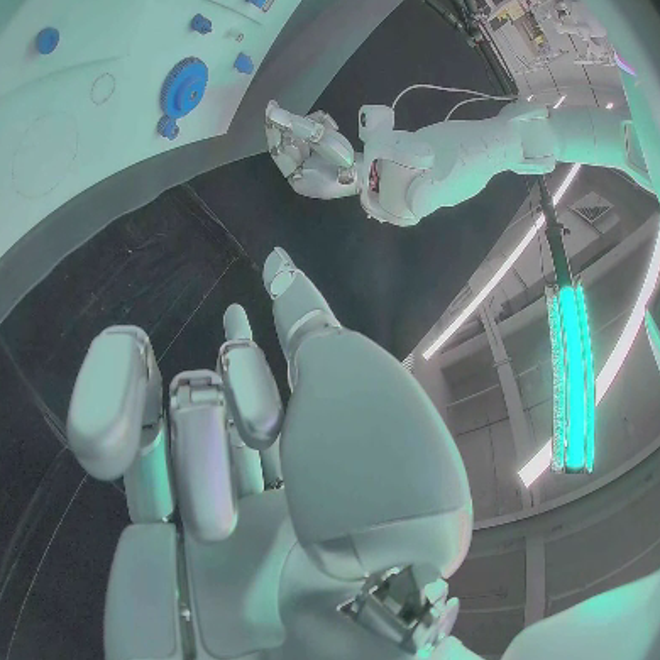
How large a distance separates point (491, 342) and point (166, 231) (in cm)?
301.4

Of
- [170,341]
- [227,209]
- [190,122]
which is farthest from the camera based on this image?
[227,209]

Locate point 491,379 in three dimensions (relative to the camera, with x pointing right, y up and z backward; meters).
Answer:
(1.977, -0.442, -2.403)

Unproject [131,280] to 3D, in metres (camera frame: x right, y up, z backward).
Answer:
(-0.714, 0.163, -0.629)

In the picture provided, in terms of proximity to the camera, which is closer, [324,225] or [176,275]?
[176,275]

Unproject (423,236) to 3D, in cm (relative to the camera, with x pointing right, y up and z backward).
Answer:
(51.1, 40.8, -116.5)

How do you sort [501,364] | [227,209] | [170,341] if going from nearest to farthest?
[170,341]
[227,209]
[501,364]

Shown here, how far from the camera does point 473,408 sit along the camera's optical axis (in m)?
2.453

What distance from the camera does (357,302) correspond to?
1.305 meters

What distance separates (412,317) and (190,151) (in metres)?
1.345

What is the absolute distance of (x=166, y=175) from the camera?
0.279 meters

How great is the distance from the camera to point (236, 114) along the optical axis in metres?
0.325

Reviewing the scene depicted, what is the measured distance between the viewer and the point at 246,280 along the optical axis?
0.980 metres

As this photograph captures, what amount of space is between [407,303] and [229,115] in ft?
4.028

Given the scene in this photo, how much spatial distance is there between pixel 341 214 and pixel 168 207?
784 millimetres

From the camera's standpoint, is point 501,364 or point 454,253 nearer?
point 454,253

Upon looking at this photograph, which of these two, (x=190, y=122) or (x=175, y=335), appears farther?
(x=175, y=335)

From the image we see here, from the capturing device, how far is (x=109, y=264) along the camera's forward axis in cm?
57.4

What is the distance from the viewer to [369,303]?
132.0 centimetres

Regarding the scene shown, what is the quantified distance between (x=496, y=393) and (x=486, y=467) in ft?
2.319

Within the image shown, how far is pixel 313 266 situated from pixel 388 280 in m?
0.420

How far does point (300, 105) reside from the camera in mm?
533

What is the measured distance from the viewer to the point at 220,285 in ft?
2.887
